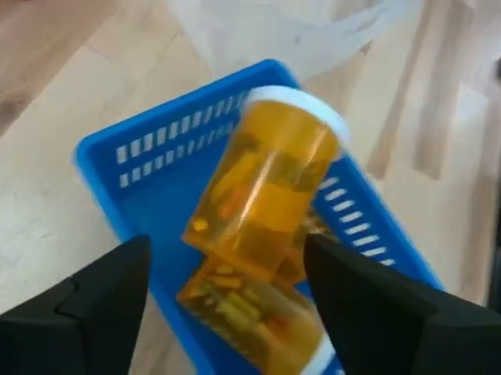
right shift needed to reach the white cap seen at (302, 102)?
yep

What's the move from fingertips to the basket seen at (121, 171), per gripper axis (inches)? Tell me briefly.
It needs 2.0 inches left, 0.3 inches up and 2.6 inches forward.

What is the remaining forward travel for the fingers to reach the white cap seen at (302, 102) (inches)? Tell me briefly.
Approximately 1.7 inches.

